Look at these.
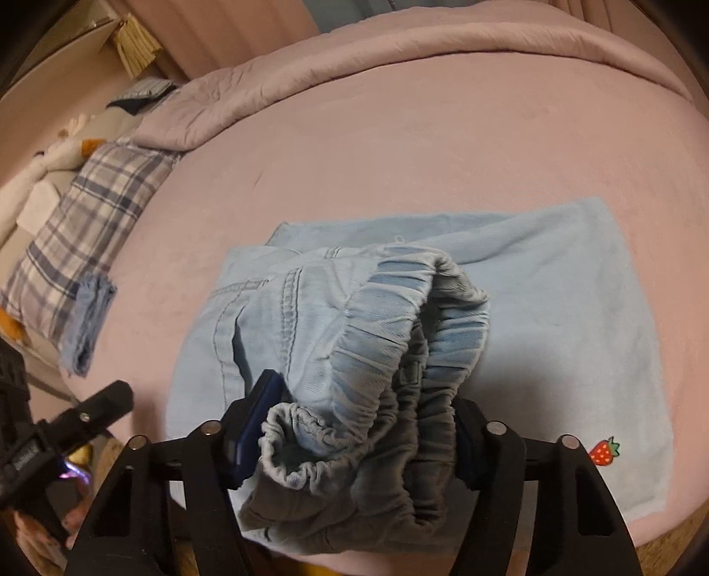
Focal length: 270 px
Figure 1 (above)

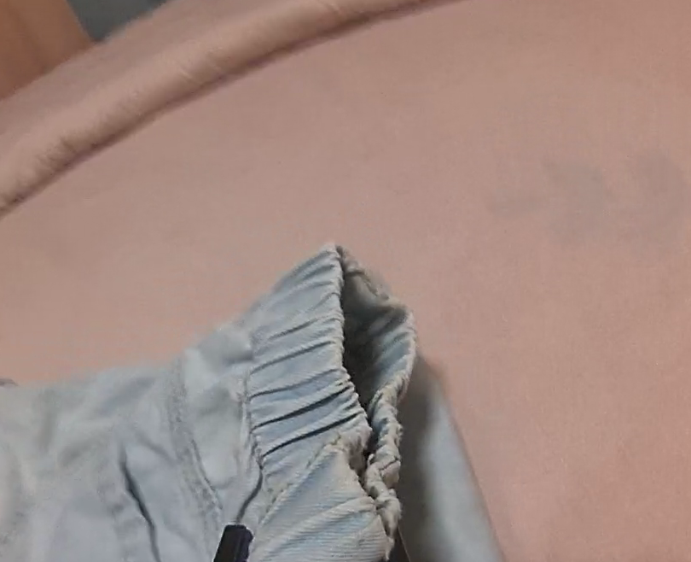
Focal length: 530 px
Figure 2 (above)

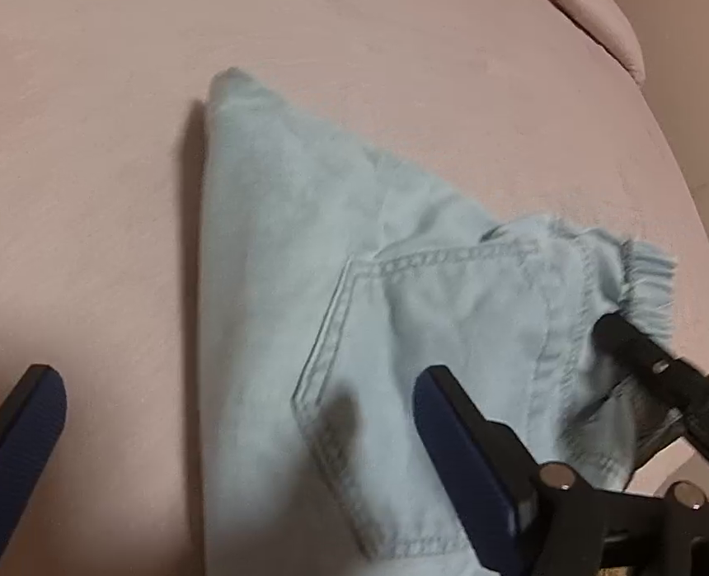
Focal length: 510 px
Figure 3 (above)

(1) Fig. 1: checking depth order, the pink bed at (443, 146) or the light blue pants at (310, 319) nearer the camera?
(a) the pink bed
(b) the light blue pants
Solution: b
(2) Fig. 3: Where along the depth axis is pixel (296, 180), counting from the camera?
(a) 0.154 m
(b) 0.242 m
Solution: a
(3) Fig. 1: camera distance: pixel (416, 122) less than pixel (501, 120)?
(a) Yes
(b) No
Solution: b
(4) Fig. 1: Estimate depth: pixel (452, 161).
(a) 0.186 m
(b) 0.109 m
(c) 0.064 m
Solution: a
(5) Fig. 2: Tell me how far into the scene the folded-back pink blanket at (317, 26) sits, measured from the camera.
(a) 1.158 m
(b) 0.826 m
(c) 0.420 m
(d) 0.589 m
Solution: d
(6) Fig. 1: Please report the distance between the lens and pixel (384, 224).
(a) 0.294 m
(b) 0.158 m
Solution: b
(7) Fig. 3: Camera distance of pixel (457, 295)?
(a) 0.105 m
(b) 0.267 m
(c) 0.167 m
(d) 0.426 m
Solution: c
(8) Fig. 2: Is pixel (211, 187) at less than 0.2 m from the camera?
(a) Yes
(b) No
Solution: b
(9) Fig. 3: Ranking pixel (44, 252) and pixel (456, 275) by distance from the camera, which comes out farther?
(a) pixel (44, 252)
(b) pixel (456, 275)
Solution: b
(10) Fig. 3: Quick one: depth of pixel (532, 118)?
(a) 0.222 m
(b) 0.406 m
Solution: b
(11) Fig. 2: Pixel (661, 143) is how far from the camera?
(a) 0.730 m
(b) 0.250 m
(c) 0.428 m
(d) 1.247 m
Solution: b
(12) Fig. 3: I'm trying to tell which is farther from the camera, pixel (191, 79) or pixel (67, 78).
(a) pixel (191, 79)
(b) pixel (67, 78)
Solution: a
